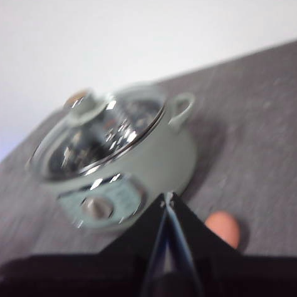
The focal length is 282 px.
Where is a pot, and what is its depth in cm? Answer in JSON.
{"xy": [132, 166], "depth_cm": 35.7}
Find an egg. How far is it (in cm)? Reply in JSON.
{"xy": [225, 227], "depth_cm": 32.9}
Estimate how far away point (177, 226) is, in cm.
9.7
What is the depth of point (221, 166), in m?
0.46
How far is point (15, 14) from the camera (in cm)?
88.6
